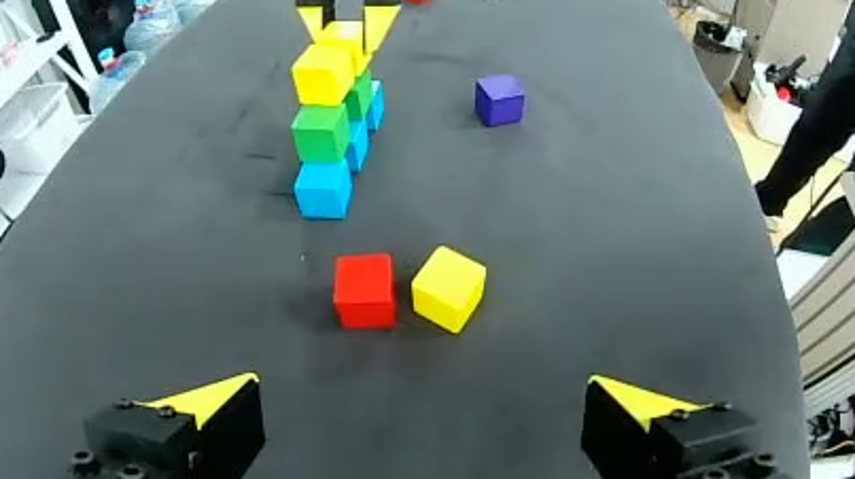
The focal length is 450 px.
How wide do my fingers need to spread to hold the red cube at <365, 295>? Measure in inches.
That'd be about 1.3in.

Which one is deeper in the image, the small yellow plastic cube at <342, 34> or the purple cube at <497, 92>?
Probably the purple cube.

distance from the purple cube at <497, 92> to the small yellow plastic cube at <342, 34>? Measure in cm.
About 13.0cm apart.

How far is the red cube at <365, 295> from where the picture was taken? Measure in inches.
The red cube at <365, 295> sits about 9.3in away.

